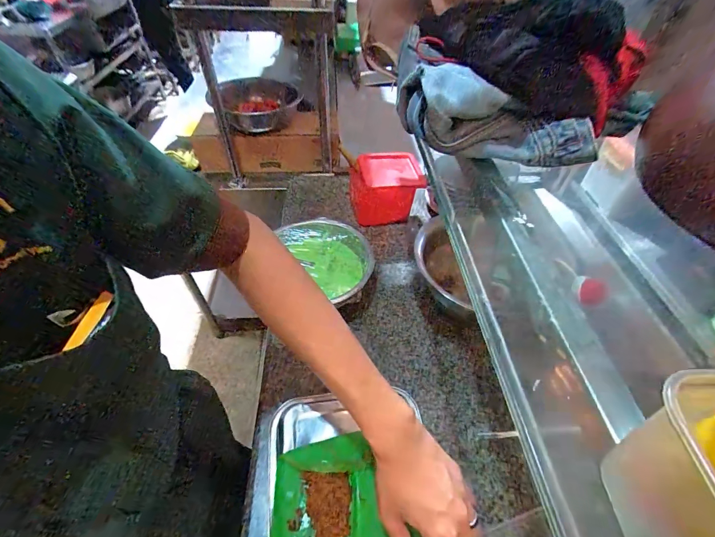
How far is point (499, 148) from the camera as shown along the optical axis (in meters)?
0.351

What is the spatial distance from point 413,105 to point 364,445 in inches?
15.40

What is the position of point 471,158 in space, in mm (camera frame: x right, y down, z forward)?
(123, -119, 364)

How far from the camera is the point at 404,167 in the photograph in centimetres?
72.0

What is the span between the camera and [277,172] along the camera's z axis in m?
0.921

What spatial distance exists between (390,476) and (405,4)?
60.3 centimetres

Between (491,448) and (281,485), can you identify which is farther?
(491,448)

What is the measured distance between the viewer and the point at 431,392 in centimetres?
49.9

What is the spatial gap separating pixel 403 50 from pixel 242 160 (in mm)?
632

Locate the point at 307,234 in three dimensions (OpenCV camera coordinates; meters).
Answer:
(-0.096, -0.065, 0.644)

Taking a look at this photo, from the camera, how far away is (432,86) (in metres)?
0.311

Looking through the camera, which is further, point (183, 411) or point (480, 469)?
point (480, 469)

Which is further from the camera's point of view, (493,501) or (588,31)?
(493,501)

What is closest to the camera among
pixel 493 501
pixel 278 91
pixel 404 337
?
pixel 493 501

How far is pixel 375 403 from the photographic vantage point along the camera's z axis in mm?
319

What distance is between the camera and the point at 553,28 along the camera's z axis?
349 mm

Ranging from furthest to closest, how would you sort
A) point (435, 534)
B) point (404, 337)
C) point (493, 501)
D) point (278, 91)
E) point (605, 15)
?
point (278, 91)
point (404, 337)
point (493, 501)
point (605, 15)
point (435, 534)

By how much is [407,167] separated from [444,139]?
397mm

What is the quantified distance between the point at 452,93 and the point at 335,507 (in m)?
0.424

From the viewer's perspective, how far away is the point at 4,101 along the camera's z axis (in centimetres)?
16.9

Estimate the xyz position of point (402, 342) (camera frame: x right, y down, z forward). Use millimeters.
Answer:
(75, 122, 555)

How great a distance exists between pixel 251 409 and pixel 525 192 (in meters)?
1.331

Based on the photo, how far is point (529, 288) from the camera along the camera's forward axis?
433 mm
